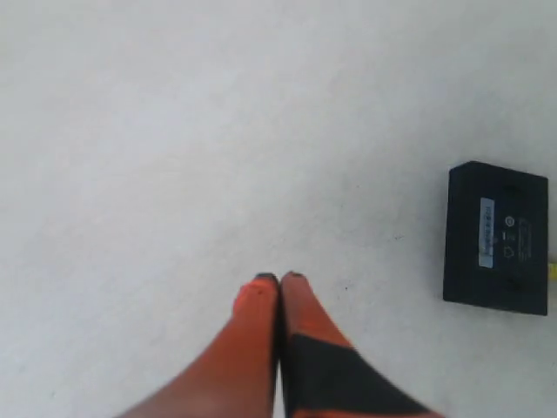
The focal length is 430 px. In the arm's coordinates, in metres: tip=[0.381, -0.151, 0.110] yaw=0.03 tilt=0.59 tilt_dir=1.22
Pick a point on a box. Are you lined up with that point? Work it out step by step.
Box: at (497, 237)
Where the gripper would land: (226, 287)
Gap right in the picture ≈ 0.148 m
Gap up in the picture ≈ 0.028 m
Picture right, in the arm's axes = (cos(yaw), sin(yaw)) = (cos(0.03), sin(0.03)) = (1.000, 0.030)
Picture up, in the arm's axes = (-sin(yaw), cos(yaw)) = (-0.030, 1.000)
Move = gap right · picture right + gap up · picture up = 0.148 · (1.000, 0.030) + 0.028 · (-0.030, 1.000) = (0.147, 0.032) m
Goal = tip + move = (0.381, -0.151) + (0.147, 0.032) = (0.528, -0.119) m
Length of the move = √(0.147² + 0.032²) = 0.150 m
Lined up (within 0.02 m)? 0.150 ≥ 0.02, so no
